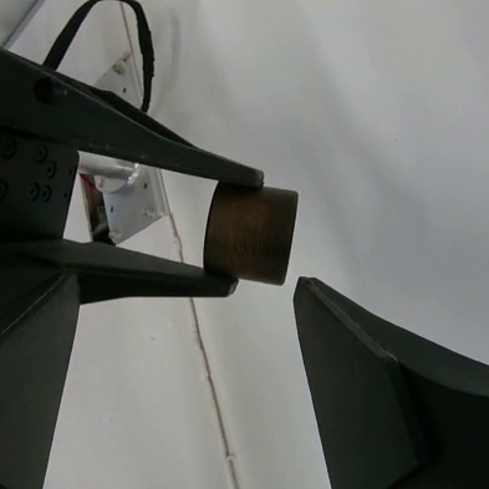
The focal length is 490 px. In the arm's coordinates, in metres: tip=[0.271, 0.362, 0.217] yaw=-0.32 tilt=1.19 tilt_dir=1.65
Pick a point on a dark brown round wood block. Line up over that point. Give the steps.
Dark brown round wood block: pixel (250, 220)
Where the gripper would land: (432, 293)
Gap right in the picture ≈ 0.006 m, after correcting for the viewing angle (in raw pixels, the point is left of the landing spot)
Gap up in the picture ≈ 0.024 m
Picture right, in the arm's axes = (cos(yaw), sin(yaw)) = (cos(-0.32), sin(-0.32)) = (0.949, -0.315)
Picture up, in the arm's axes = (-sin(yaw), cos(yaw)) = (0.315, 0.949)
Move = gap right · picture right + gap up · picture up = 0.006 · (0.949, -0.315) + 0.024 · (0.315, 0.949) = (0.013, 0.021) m
New position = tip + move = (0.271, 0.362) + (0.013, 0.021) = (0.284, 0.383) m
Distance to move = √(0.013² + 0.021²) = 0.025 m
Lined up to begin with (within 0.02 m)? 0.025 ≥ 0.02, so no
